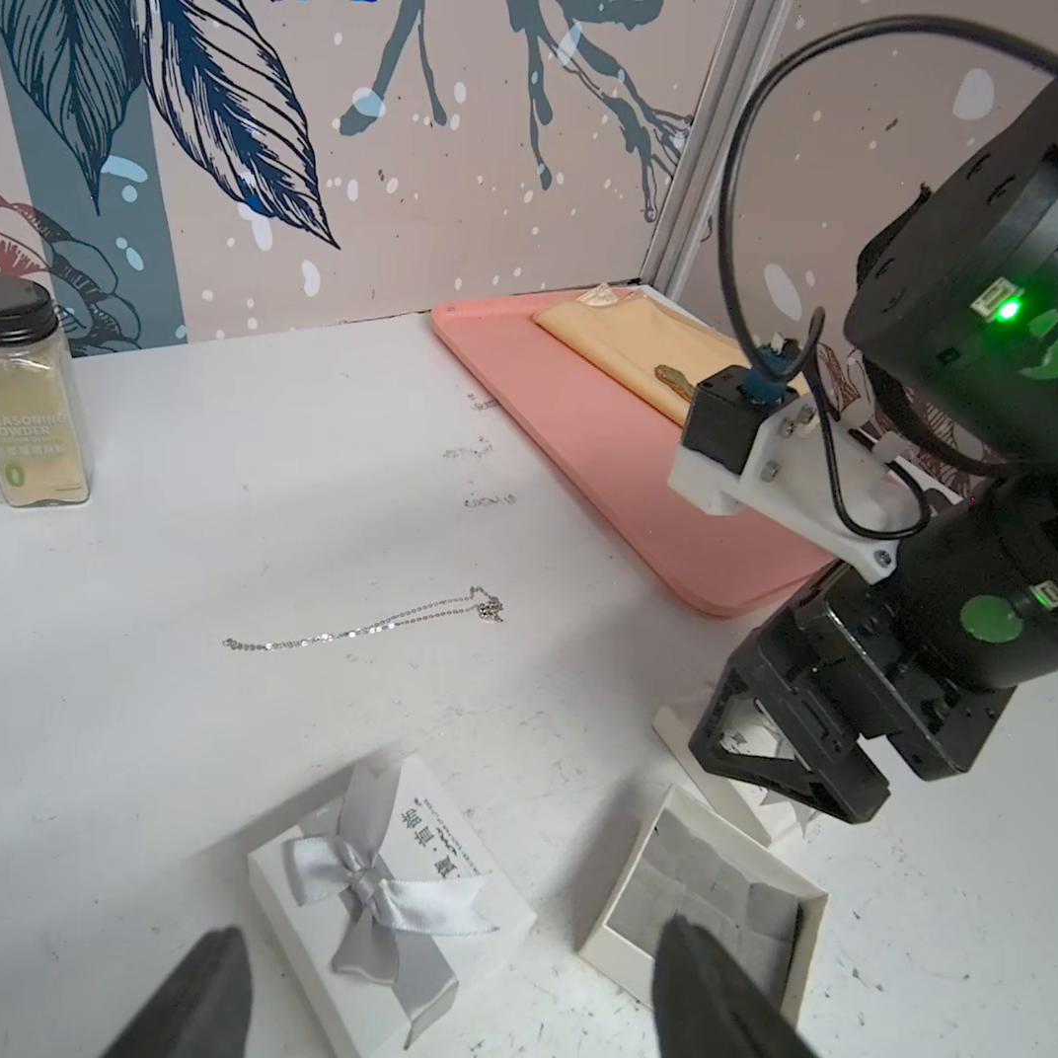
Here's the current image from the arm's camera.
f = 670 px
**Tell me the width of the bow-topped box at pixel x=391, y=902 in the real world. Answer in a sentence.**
Edge to edge, the bow-topped box at pixel x=391, y=902 spans 75 millimeters.

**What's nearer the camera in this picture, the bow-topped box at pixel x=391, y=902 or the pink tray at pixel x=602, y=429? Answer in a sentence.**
Measured from the camera, the closer of the bow-topped box at pixel x=391, y=902 and the pink tray at pixel x=602, y=429 is the bow-topped box.

